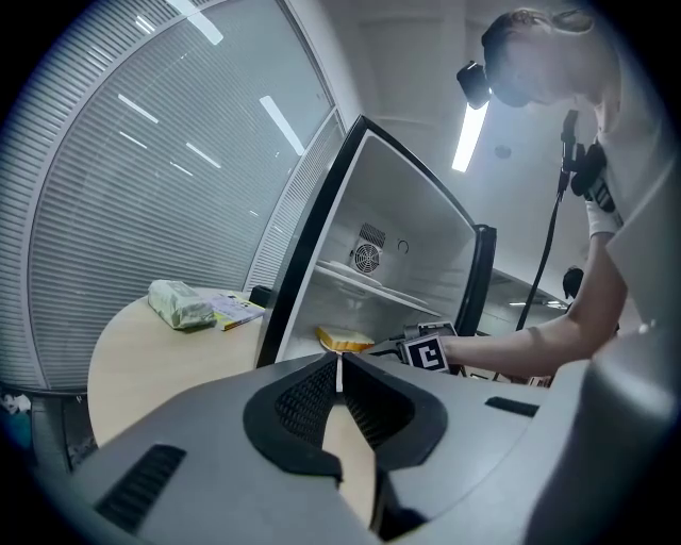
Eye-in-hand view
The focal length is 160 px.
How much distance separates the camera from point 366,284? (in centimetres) 28.0
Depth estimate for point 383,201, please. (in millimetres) 386
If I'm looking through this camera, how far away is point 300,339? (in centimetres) 35.7
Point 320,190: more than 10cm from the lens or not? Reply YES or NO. YES
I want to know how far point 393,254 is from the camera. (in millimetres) 506
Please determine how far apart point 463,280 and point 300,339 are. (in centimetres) 42.8
